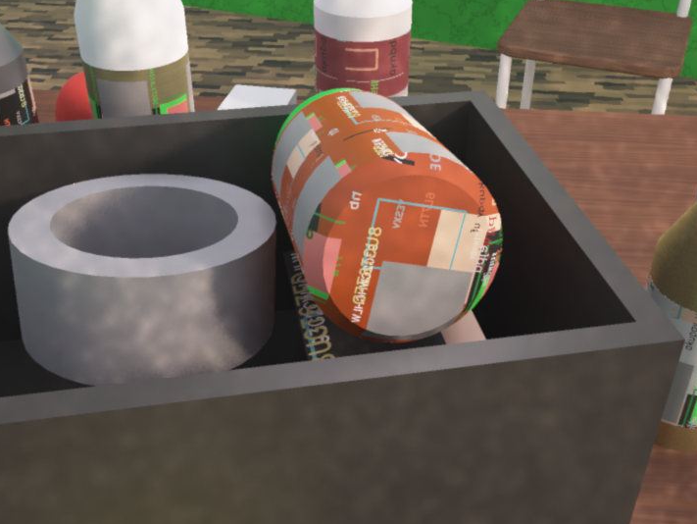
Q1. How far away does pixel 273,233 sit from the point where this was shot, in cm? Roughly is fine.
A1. Roughly 35 centimeters.

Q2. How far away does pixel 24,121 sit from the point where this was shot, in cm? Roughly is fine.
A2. Roughly 51 centimeters.

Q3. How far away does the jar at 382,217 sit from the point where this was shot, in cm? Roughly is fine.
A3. Roughly 29 centimeters.

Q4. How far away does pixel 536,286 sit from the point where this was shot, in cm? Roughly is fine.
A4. Roughly 36 centimeters.

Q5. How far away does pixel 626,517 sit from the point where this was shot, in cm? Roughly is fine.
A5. Roughly 32 centimeters.

